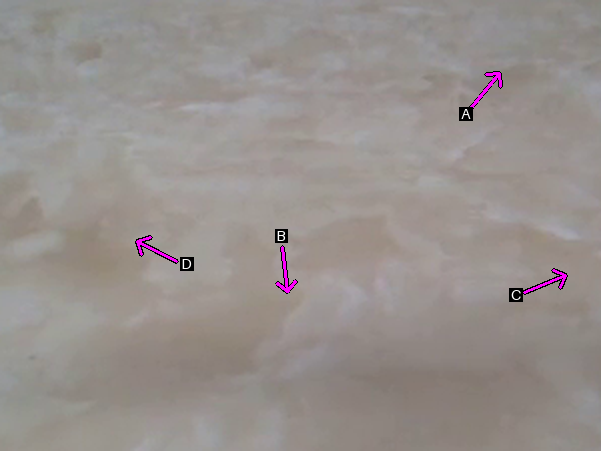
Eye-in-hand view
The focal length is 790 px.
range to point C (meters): 0.245
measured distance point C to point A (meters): 0.128
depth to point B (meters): 0.251
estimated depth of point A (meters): 0.344
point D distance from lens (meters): 0.275
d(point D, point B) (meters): 0.058
